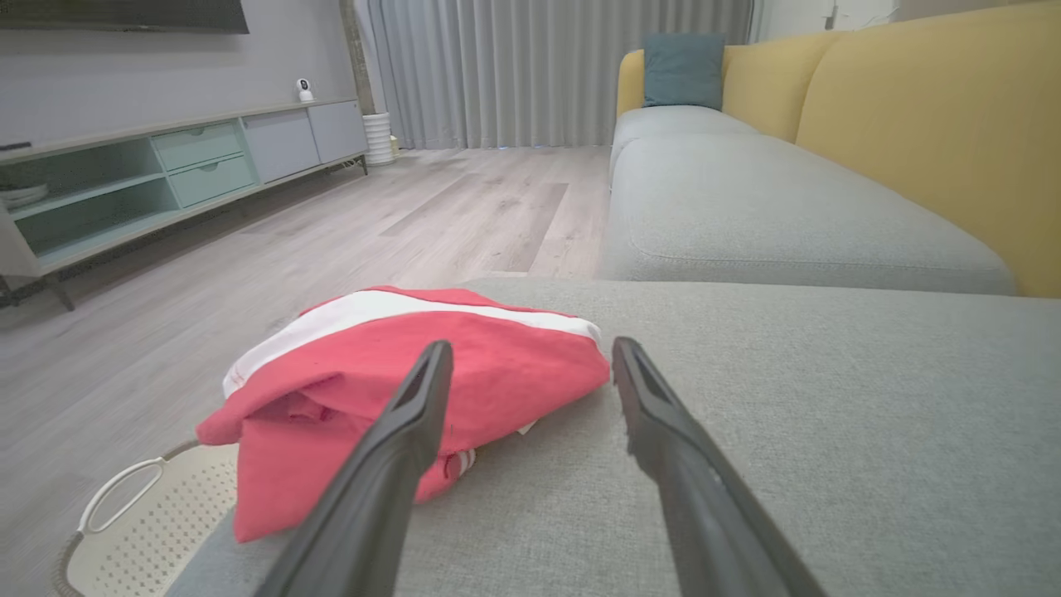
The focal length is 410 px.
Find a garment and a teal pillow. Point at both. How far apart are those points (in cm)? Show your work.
Garment: at (315, 380), depth ≈ 19.9 cm
Teal pillow: at (683, 55), depth ≈ 227.0 cm
Gap in the image plane ≈ 181.1 cm
Depth gap = 227.0 - 19.9 = 207.1 cm
Distance = √(gap in the image plane² + depth gap²) = √(181.1² + 207.1²) = 275.1 cm
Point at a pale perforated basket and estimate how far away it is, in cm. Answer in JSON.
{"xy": [127, 554], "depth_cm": 49.3}
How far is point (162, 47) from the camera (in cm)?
176.1
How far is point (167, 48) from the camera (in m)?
1.780
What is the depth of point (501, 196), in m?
2.161
